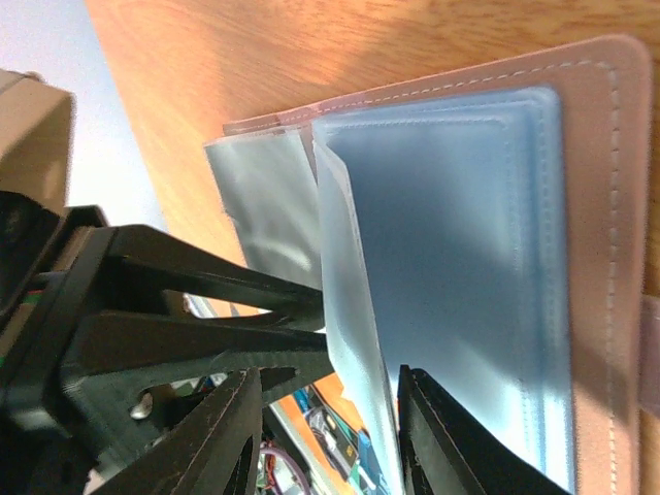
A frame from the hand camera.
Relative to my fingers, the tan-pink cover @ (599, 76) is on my right.
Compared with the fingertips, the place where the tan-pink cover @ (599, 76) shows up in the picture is higher.
